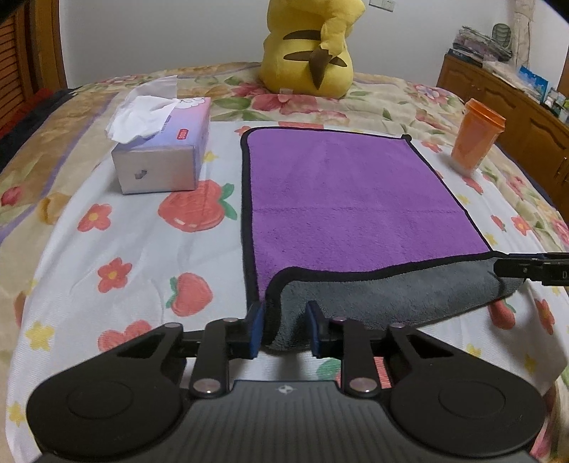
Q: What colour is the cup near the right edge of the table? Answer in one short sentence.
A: The cup is orange.
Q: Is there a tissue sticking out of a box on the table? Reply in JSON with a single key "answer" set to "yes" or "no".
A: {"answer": "yes"}
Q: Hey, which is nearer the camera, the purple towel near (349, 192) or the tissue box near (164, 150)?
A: tissue box
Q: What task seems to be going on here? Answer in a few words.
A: Folding a cloth
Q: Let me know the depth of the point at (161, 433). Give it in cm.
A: 3.9
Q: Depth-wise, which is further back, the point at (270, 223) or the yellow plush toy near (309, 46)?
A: yellow plush toy near (309, 46)
